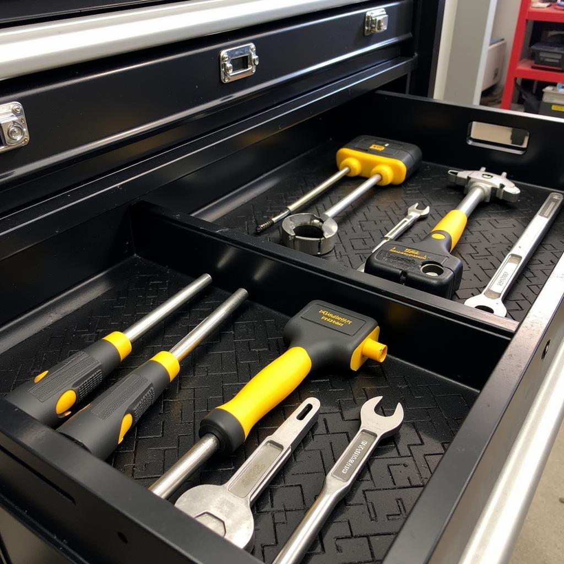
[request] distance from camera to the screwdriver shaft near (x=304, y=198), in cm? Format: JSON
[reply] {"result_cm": 116.0}
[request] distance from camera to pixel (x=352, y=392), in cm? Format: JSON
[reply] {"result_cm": 85.9}
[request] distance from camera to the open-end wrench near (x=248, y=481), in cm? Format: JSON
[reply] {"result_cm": 74.1}
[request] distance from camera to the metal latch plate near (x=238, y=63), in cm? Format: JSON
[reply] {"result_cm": 101.2}
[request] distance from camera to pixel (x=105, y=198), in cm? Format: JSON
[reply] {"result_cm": 91.4}
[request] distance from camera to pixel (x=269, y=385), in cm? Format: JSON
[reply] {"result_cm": 80.9}
